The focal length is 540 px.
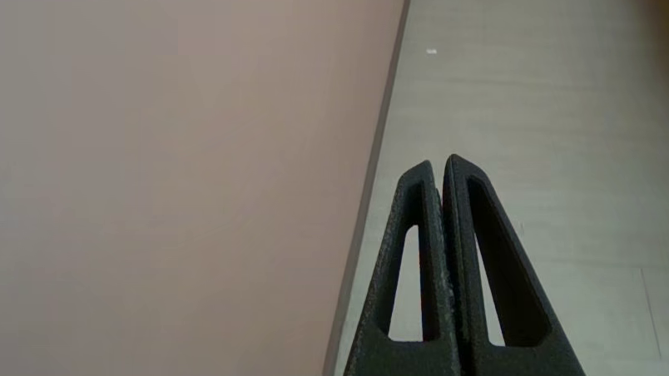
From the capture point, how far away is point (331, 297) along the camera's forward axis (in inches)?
36.33

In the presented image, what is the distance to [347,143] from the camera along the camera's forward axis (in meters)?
0.958

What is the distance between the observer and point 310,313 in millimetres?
787

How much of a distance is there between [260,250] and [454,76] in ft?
3.448

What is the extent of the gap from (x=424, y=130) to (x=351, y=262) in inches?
17.25

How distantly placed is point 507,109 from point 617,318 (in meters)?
0.603

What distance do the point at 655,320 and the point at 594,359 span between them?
0.146m

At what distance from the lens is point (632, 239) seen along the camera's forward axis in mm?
1033

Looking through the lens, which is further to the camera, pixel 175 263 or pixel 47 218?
pixel 175 263

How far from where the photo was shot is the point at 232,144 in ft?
1.551

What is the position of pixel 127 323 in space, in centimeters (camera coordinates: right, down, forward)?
(-12.1, 8.0, 33.5)

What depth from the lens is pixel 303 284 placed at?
0.734 metres

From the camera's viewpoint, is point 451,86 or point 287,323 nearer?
point 287,323

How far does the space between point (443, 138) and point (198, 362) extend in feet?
3.180

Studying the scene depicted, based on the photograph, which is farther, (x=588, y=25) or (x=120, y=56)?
(x=588, y=25)

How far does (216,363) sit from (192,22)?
276 mm

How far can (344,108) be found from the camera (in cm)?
92.0

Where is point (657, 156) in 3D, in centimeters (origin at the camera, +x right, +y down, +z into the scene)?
(73.5, -7.2, 117.3)

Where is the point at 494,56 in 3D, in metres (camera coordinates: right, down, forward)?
(0.448, -0.369, 1.498)

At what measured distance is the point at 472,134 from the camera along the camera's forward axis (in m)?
1.297

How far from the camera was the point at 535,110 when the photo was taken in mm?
1327

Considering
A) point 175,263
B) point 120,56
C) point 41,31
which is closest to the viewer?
point 41,31

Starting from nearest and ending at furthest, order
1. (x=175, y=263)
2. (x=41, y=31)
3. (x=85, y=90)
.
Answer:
1. (x=41, y=31)
2. (x=85, y=90)
3. (x=175, y=263)
